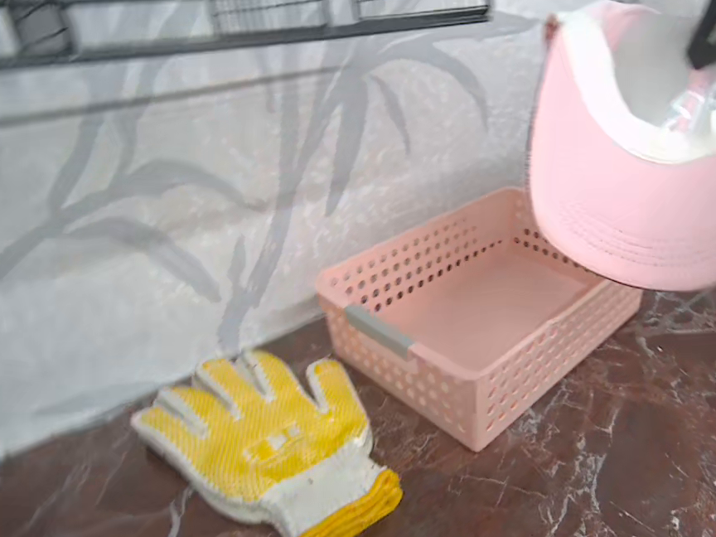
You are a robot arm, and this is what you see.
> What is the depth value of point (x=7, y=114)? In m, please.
approx. 0.486 meters
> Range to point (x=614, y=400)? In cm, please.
approx. 45.1 centimeters
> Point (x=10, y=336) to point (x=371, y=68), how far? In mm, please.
approx. 387 millimeters
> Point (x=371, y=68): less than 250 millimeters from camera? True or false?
false
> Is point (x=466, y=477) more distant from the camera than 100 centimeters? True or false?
false
